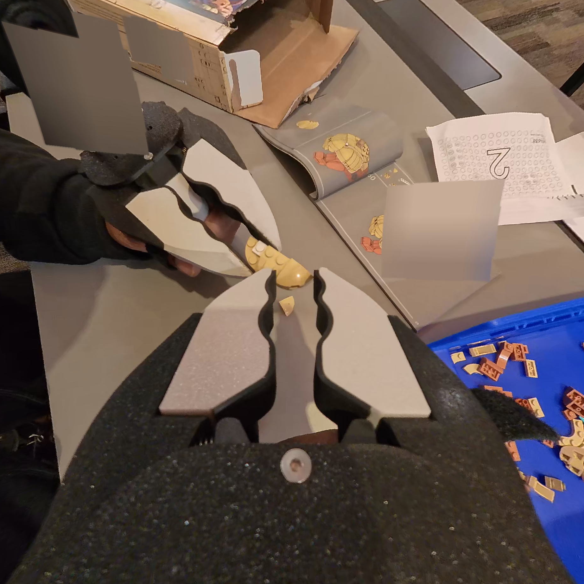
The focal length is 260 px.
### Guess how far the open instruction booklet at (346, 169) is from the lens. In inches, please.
Around 11.2 in.

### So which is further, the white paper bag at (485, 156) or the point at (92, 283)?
The white paper bag at (485, 156) sits farther back.

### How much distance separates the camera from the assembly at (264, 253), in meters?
It's 0.148 m away.

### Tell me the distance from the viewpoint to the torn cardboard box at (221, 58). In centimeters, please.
Roughly 28.9 cm.

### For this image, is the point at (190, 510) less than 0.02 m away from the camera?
No

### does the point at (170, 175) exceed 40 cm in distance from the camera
No

